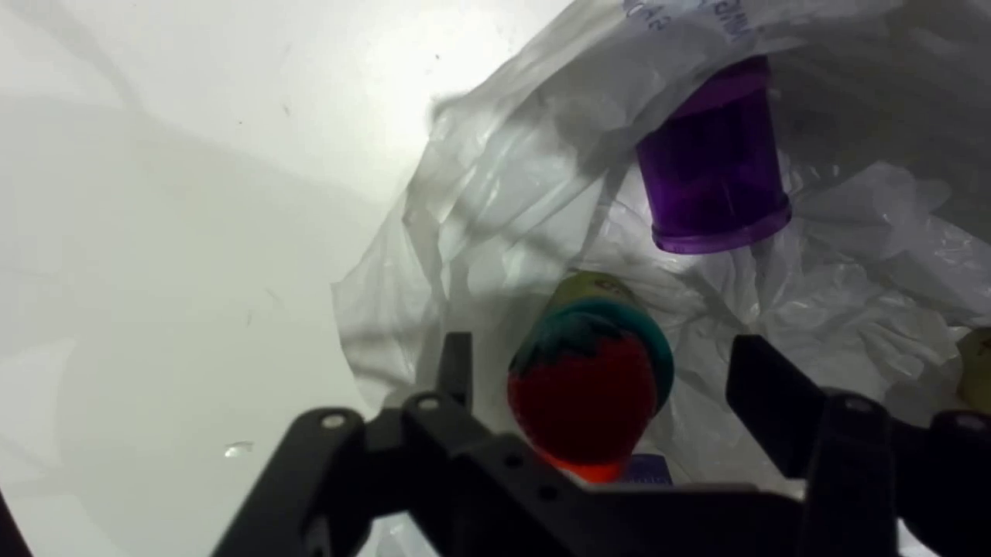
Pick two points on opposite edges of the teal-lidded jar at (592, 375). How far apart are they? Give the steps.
True size ~ 4.6 cm
Opposite edges: (527, 334), (655, 415)
Apparent size = sqrt((655 - 527)**2 + (415 - 334)**2) = 151 px
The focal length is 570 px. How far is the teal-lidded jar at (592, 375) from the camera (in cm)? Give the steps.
Distance = focal length * true size / apparent size = 570 * 4.6 / 151 = 17.4 cm
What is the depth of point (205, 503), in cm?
29.4
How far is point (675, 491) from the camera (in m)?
0.10
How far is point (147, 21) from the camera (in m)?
0.23
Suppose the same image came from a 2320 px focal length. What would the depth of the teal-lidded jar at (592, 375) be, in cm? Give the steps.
Distance = focal length * true size / apparent size = 2320 * 4.6 / 151 = 70.7 cm
